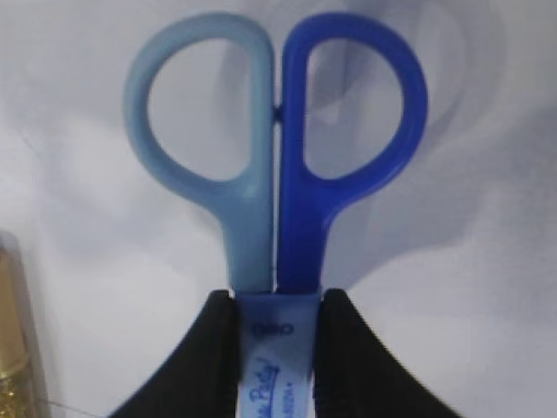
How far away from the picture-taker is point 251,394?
4.70 inches

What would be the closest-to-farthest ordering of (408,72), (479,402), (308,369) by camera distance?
(408,72) < (308,369) < (479,402)

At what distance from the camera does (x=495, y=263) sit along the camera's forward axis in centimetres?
12.6

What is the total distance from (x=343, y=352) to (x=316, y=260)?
23 millimetres

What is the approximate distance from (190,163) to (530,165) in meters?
0.073

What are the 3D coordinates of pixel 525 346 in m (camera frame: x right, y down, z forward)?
(0.062, 0.034, 0.136)

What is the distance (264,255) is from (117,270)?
50mm

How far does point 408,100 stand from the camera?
9.9 cm

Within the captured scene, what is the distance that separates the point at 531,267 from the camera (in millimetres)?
125

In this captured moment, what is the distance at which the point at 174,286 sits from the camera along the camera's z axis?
0.138 meters

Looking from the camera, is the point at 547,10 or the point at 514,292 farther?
the point at 514,292

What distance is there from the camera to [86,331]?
0.148 meters

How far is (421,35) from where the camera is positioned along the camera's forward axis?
0.342 ft

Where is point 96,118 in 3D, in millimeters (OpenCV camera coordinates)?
(-40, -20, 119)

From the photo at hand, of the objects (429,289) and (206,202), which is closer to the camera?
(206,202)

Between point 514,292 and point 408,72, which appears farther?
point 514,292

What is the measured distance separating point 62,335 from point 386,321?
87 mm

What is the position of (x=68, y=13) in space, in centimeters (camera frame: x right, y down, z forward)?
(-4.3, -4.0, 10.9)

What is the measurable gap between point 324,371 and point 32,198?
81 millimetres

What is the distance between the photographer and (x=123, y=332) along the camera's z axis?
0.147 metres

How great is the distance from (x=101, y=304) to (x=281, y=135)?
76mm

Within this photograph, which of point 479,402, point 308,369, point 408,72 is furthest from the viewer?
point 479,402

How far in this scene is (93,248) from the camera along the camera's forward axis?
13.5 cm
